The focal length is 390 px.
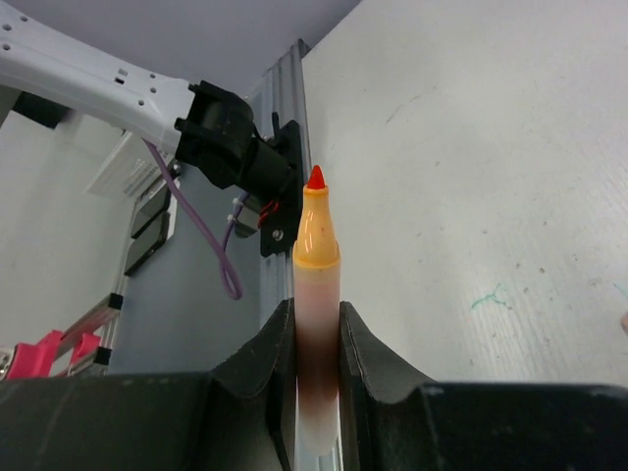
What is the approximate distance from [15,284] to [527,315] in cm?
90.2

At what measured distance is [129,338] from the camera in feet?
2.225

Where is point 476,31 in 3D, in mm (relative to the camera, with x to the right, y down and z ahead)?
(150, -204, 371)

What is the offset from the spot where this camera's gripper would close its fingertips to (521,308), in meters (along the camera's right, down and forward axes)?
(0.131, 0.026, 0.099)

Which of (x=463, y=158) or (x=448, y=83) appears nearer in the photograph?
(x=463, y=158)

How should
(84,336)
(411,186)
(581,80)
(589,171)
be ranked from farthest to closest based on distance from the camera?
(84,336)
(411,186)
(581,80)
(589,171)

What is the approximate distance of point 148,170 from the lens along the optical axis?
86.1 cm

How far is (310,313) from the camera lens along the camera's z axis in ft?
0.378

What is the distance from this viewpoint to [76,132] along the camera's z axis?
1007 millimetres

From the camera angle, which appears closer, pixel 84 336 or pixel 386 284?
pixel 386 284

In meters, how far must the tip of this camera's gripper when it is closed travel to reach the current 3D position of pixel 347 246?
0.237

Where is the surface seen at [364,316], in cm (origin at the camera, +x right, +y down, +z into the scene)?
(3.7, 6.5, 33.7)

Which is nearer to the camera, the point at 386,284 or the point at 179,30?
the point at 386,284

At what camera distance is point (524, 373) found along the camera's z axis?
0.233 meters

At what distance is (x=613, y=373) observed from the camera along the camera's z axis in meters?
0.204

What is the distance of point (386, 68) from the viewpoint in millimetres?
452

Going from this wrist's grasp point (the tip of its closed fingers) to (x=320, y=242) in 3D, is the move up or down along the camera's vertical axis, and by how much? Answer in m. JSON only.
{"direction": "up", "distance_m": 0.018}

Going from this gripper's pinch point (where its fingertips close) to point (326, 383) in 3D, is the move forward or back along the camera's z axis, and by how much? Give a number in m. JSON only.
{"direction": "back", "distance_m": 0.024}

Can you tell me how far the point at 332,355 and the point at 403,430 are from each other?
0.082 metres

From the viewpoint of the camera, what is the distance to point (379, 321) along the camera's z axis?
0.324 metres

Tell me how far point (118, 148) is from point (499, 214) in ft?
2.572

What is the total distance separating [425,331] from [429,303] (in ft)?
0.070

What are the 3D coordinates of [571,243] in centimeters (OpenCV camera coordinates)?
(15.8, 0.1, 24.2)

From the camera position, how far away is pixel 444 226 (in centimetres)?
31.4

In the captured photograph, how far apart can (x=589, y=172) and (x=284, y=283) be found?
0.291 metres

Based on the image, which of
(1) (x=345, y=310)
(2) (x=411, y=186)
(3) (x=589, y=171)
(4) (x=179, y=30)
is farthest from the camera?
(4) (x=179, y=30)

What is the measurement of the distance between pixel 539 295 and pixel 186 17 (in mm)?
627
